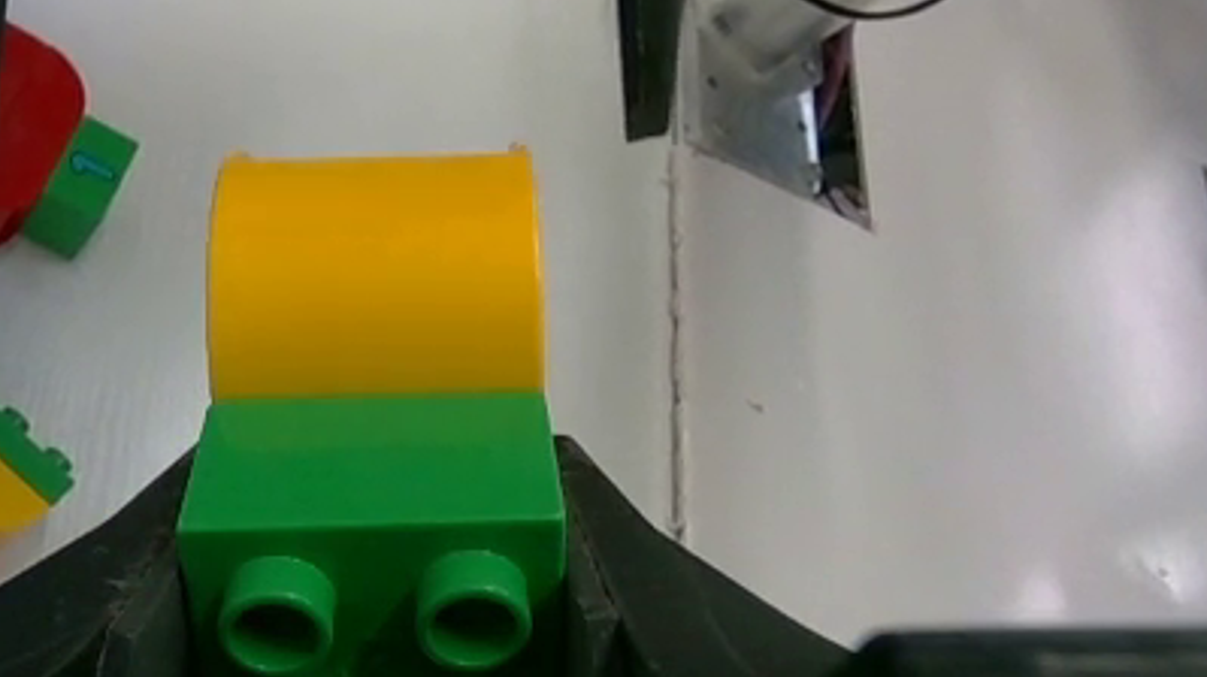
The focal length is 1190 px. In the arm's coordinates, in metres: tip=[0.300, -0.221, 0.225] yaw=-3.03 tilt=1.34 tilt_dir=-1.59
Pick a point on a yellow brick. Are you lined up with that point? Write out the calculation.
Yellow brick: pixel (376, 270)
Going straight down, the gripper lands at: (393, 463)
Error right in the image ≈ -0.020 m
Error up in the image ≈ 0.007 m
Image right, in the arm's axes = (cos(yaw), sin(yaw)) = (cos(-3.03), sin(-3.03)) = (-0.994, -0.111)
Image up, in the arm's axes = (-sin(yaw), cos(yaw)) = (0.111, -0.994)
Move = error right × image right + error up × image up = -0.020 × (-0.994, -0.111) + 0.007 × (0.111, -0.994) = (0.021, -0.005) m
Goal = tip + move = (0.300, -0.221) + (0.021, -0.005) = (0.321, -0.226) m
Distance to move = √(0.021² + (-0.005)²) = 0.022 m
Lined up (within 0.02 m)? 0.022 ≥ 0.02, so no
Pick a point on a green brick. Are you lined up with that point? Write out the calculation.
Green brick: pixel (376, 572)
Going straight down, the gripper lands at: (393, 463)
Error right in the image ≈ -0.019 m
Error up in the image ≈ -0.022 m
Image right, in the arm's axes = (cos(yaw), sin(yaw)) = (cos(-3.03), sin(-3.03)) = (-0.994, -0.111)
Image up, in the arm's axes = (-sin(yaw), cos(yaw)) = (0.111, -0.994)
Move = error right × image right + error up × image up = -0.019 × (-0.994, -0.111) + (-0.022) × (0.111, -0.994) = (0.016, 0.024) m
Goal = tip + move = (0.300, -0.221) + (0.016, 0.024) = (0.316, -0.197) m
Distance to move = √(0.016² + 0.024²) = 0.029 m
Lined up (within 0.02 m)? 0.029 ≥ 0.02, so no
